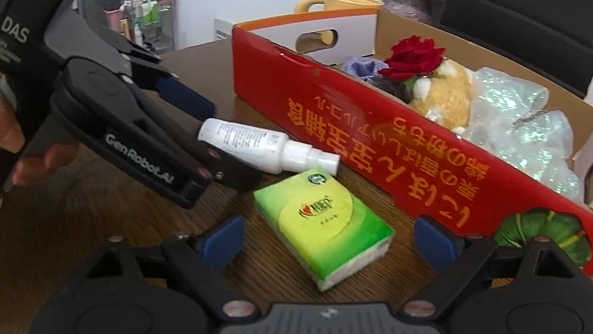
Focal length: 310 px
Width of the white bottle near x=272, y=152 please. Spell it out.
One inch.
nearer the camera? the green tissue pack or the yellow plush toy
The green tissue pack.
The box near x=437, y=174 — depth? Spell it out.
Six inches.
